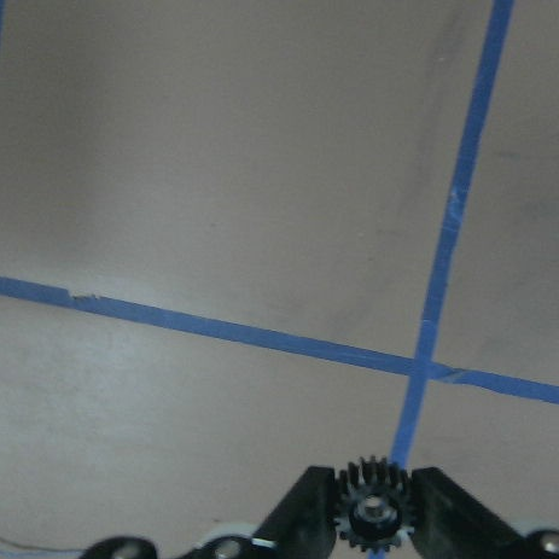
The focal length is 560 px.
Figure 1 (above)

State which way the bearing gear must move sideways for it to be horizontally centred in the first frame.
Left.

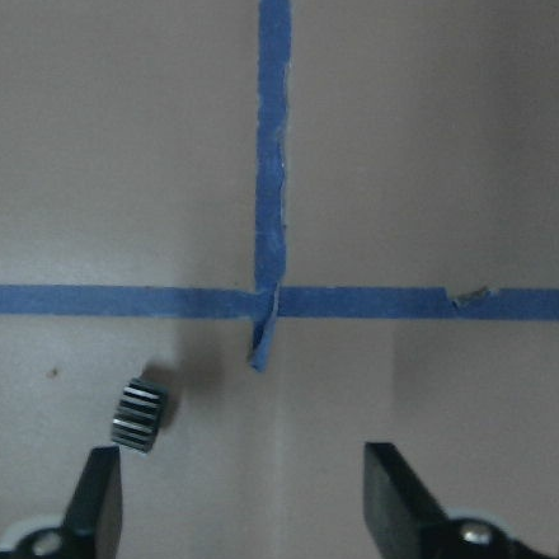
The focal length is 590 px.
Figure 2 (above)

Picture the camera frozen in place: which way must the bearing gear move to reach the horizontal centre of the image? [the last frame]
Right.

